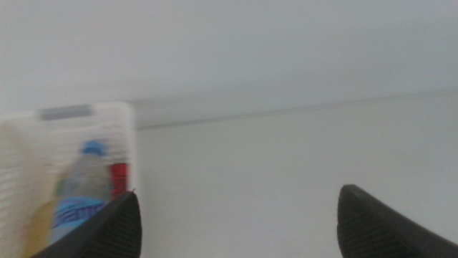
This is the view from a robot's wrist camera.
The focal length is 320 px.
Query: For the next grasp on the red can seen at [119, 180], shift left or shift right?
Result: left
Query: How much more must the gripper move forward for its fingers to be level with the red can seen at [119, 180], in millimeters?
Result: 353 mm
